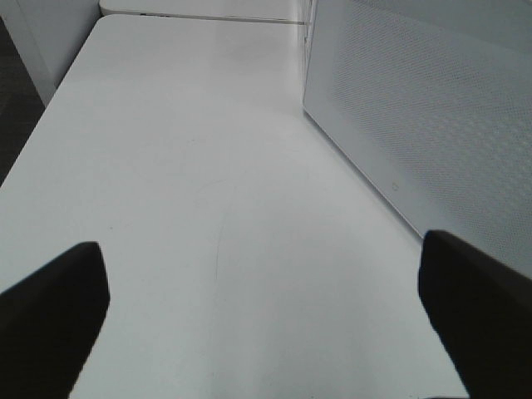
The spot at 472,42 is 207 millimetres above the table.
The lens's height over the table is 359 millimetres.
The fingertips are 247 millimetres off the table.
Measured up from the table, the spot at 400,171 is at 57 millimetres.
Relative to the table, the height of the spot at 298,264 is 0 millimetres.
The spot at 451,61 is 186 millimetres above the table.
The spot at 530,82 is 206 millimetres above the table.
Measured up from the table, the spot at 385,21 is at 181 millimetres.
